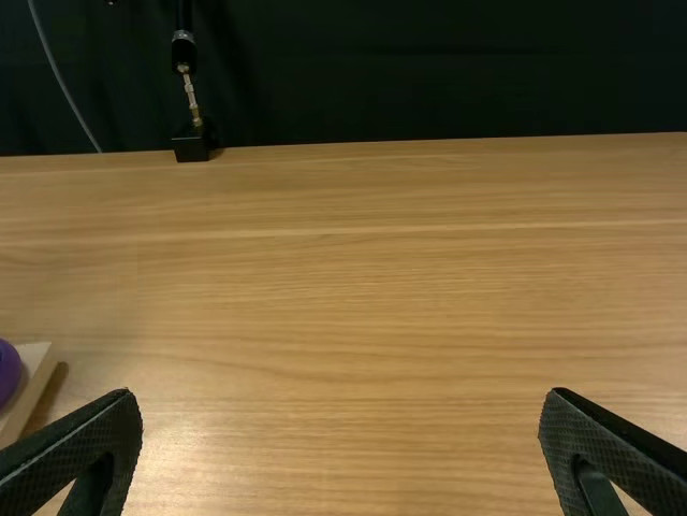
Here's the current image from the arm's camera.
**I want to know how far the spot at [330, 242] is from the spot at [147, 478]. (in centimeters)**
24.4 centimeters

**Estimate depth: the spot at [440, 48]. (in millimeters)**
618 millimeters

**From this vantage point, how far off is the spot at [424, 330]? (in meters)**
0.307 meters

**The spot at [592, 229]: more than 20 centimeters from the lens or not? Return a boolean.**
true

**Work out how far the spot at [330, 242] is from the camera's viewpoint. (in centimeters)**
40.4 centimeters

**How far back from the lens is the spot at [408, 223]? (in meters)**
0.425 meters

